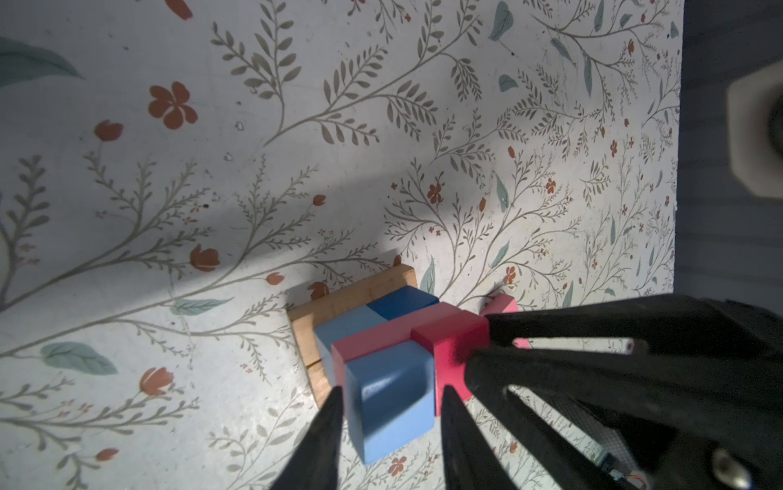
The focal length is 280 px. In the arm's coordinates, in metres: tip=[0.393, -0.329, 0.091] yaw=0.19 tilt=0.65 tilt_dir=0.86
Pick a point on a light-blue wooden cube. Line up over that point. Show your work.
Light-blue wooden cube: at (393, 407)
Where the gripper would land: (389, 404)
Error right in the picture ~ 0.002 m
Error up in the picture ~ -0.001 m
Picture right, in the arm's axes = (cos(yaw), sin(yaw)) = (cos(0.19), sin(0.19)) = (0.982, 0.189)
Picture up, in the arm's axes = (-sin(yaw), cos(yaw)) = (-0.189, 0.982)
Move = error right * picture right + error up * picture up = 0.002 * (0.982, 0.189) + (-0.001) * (-0.189, 0.982) = (0.002, -0.001) m
New position = tip + move = (0.393, -0.329) + (0.002, -0.001) = (0.395, -0.330) m
Distance to move = sqrt(0.002**2 + (-0.001)**2) = 0.002 m
Lined up to begin with (within 0.02 m)? 0.002 < 0.02, so yes
